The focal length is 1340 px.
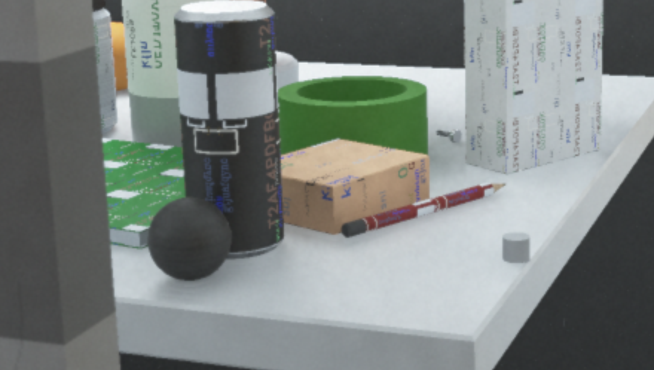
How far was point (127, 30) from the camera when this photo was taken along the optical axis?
3.151ft

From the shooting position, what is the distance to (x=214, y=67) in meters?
0.698

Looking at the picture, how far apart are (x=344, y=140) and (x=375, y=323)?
0.811ft

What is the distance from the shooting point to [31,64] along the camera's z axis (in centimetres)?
26.4

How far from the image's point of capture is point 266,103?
714 millimetres

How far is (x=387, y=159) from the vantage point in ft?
2.652

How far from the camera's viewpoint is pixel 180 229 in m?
0.676

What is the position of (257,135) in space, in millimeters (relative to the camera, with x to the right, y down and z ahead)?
(-37, -26, 713)

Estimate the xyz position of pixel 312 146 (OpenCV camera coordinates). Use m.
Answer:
(-0.009, -0.024, 0.847)

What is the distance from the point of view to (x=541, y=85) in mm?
878

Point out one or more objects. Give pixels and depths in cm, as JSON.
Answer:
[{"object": "ball", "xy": [189, 238], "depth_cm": 67.5}, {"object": "box", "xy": [350, 183], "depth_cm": 76.5}]

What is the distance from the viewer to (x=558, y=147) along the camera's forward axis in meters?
0.899
